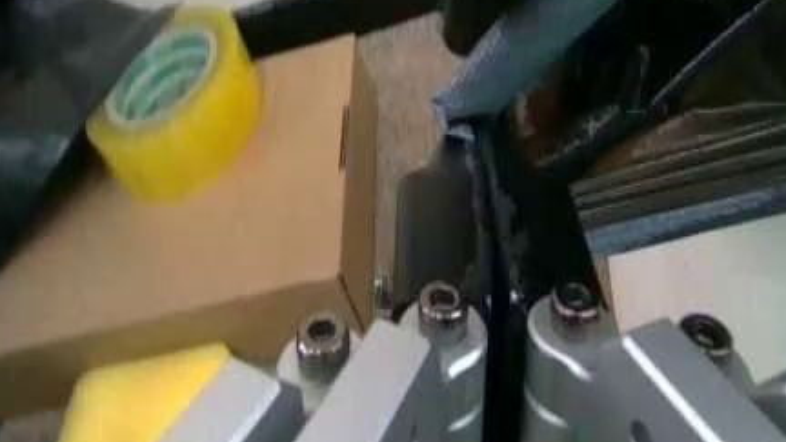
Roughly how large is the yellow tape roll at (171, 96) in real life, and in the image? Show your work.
Real span ≈ 10.3 cm
Edges: (132, 60), (235, 153)
Span in the image = √((235 − 132)² + (153 − 60)²) = 139 px
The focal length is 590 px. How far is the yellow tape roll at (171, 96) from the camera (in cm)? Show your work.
Depth = focal length × real span ÷ span in the image = 590 × 10.3 ÷ 139 = 43.7 cm
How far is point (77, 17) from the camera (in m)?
0.493
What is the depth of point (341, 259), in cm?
35.0
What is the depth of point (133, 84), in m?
0.435
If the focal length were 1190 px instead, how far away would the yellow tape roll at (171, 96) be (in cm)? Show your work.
Depth = focal length × real span ÷ span in the image = 1190 × 10.3 ÷ 139 = 88.2 cm
